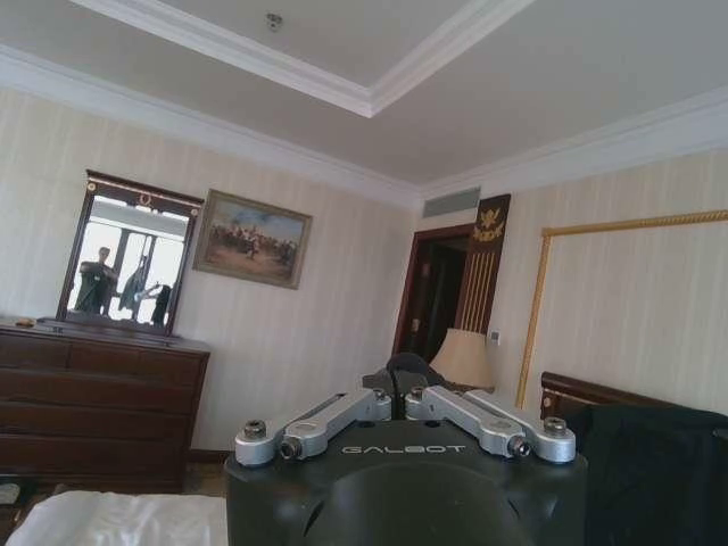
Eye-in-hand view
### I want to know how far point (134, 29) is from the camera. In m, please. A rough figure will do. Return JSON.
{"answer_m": 2.24}

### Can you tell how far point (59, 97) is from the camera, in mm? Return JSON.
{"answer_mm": 2878}

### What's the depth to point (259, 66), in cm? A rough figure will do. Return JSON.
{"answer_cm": 245}

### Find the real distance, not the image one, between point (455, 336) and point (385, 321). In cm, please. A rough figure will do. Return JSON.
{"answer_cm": 132}

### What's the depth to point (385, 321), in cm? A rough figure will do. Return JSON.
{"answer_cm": 392}

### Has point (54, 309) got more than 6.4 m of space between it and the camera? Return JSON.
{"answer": false}

